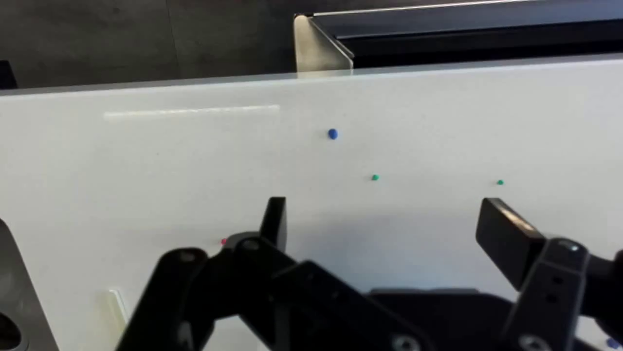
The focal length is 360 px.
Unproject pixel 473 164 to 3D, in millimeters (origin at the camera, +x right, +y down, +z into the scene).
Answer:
(112, -9, 250)

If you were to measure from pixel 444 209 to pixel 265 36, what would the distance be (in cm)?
85.7

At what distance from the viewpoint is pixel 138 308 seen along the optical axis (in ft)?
0.285

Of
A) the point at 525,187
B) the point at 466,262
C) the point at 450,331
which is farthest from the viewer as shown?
the point at 466,262

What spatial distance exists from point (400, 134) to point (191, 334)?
0.195 metres

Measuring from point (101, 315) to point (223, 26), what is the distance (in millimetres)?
856

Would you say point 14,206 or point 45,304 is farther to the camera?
point 45,304

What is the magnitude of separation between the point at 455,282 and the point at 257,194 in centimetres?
17.1

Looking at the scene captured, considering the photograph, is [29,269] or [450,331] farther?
[29,269]

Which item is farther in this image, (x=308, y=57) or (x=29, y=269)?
(x=29, y=269)

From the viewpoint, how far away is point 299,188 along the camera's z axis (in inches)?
10.24

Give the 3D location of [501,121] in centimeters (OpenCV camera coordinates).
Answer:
(12.5, -3.7, 23.9)

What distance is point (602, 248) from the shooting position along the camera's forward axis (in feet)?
0.885

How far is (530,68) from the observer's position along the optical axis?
0.227 meters

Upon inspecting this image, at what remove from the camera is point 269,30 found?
38.43 inches

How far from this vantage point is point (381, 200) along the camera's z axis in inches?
10.30

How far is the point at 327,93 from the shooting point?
236mm

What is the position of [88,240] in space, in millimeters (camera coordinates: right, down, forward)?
(-178, 50, 281)

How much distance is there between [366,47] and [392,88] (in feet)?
0.202

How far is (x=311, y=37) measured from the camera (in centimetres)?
26.4

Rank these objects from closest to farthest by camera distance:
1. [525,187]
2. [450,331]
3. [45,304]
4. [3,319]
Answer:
[450,331], [525,187], [45,304], [3,319]

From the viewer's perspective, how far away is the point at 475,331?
8.2 centimetres

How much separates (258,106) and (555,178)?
0.214m
